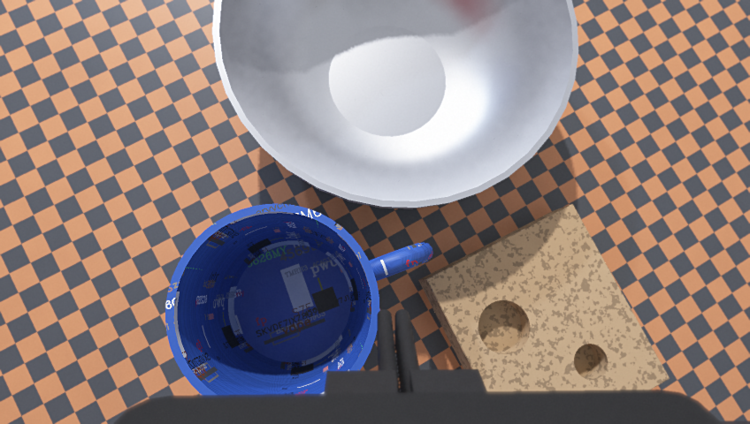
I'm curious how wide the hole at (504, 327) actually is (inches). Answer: 1
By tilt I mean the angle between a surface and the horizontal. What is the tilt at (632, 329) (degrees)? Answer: 0
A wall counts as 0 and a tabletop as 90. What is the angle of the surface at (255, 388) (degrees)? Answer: 3
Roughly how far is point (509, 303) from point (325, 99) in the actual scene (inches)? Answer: 6
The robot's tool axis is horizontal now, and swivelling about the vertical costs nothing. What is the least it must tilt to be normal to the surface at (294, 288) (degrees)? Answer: 90
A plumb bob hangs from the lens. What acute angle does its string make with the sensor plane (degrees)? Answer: 80
